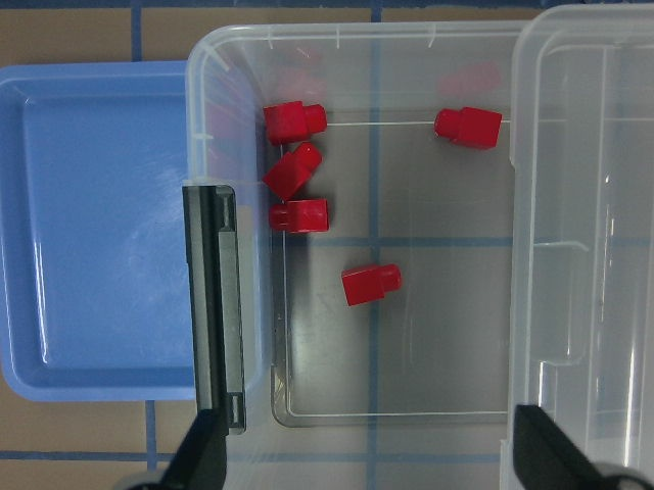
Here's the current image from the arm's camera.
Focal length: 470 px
distance from camera to the point at column 169, row 123? Measure in centimeters.
47.7 centimetres.
What's the range from the camera to the point at column 375, row 159? Measure in centimeters.
47.8 centimetres.
Find the depth of the red blocks located at column 370, row 283. Measure in centimeters.
45.4 centimetres.
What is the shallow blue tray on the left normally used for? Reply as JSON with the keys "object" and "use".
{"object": "blue tray", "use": "holding or carrying small items"}
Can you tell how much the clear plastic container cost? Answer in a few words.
No, the photo can't show its price.
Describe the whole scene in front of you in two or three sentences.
I'm looking down into a clear plastic container with a few small red blocks scattered inside it. An empty blue tray sits to the left, and the surface below is brownish with blue lines crossing it. The dark tips of my gripper show at the bottom of the view.
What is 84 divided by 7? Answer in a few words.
It's 12.
